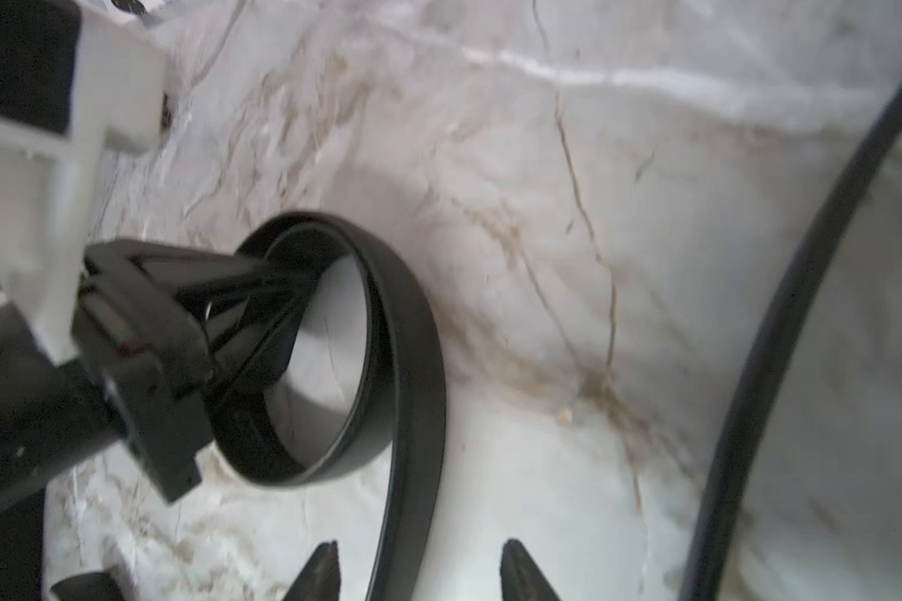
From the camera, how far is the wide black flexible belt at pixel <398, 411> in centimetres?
The camera is 14.2cm from the wide black flexible belt at pixel <398, 411>.
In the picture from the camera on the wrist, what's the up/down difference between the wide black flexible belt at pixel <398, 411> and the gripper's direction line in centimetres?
That's 0.3cm up, gripper frame.
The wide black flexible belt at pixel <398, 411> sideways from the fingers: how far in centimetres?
About 0.9cm left, I think.
